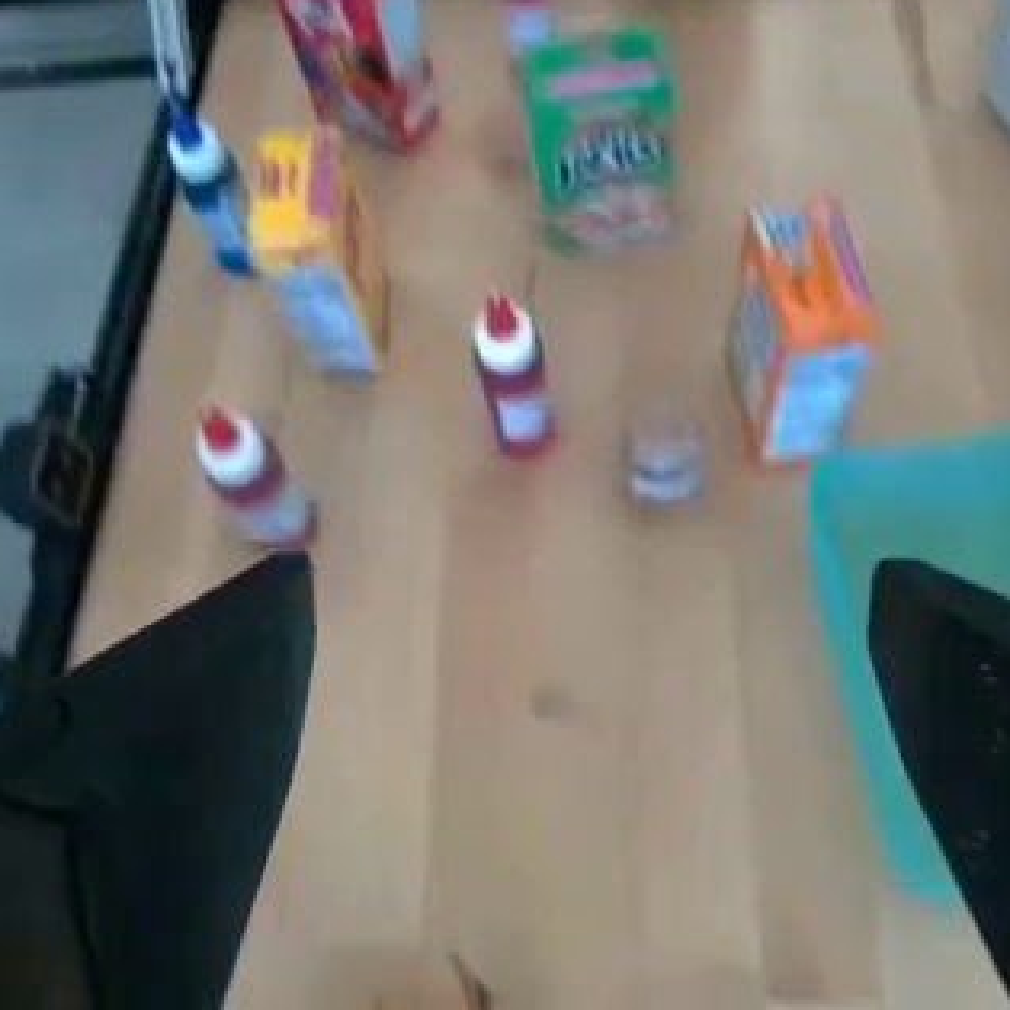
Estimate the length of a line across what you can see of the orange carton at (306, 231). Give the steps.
Actual size ~ 13.4 cm
Endpoints: (270, 132), (356, 370)
Size in pixels = sqrt((356 - 270)**2 + (370 - 132)**2) = 253 px
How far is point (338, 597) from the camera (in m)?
0.526
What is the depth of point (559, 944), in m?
0.437
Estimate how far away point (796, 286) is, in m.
0.438
